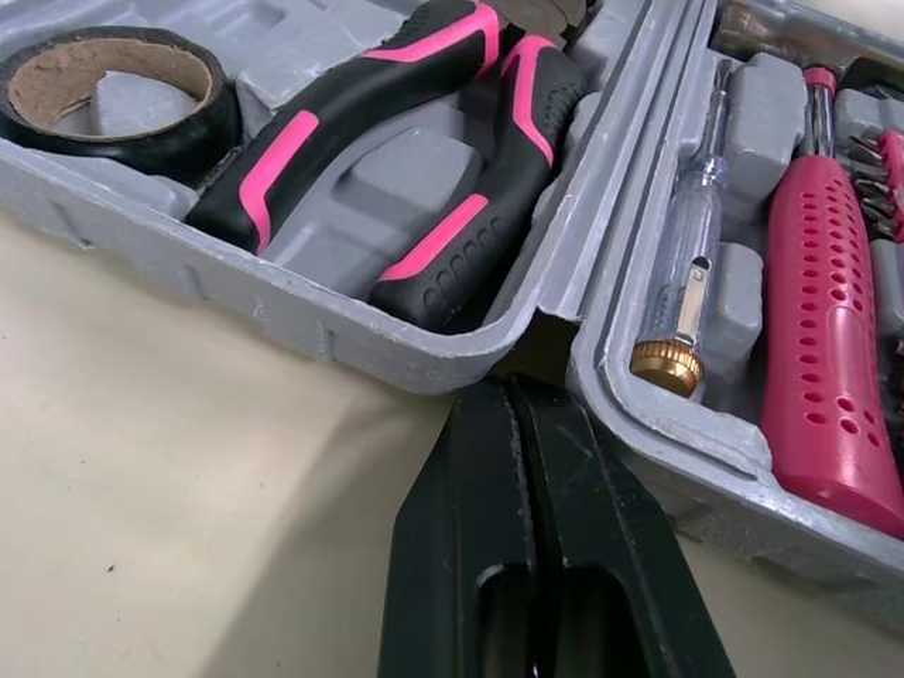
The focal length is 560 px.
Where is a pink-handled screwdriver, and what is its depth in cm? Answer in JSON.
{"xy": [832, 324], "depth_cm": 10.1}
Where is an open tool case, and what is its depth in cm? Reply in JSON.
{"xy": [334, 339], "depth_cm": 8.5}
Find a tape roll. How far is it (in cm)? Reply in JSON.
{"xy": [198, 133], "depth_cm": 10.1}
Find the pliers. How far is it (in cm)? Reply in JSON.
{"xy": [480, 197], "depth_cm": 9.8}
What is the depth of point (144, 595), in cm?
7.4
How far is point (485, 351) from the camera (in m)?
0.079
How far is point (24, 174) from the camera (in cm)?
8.3
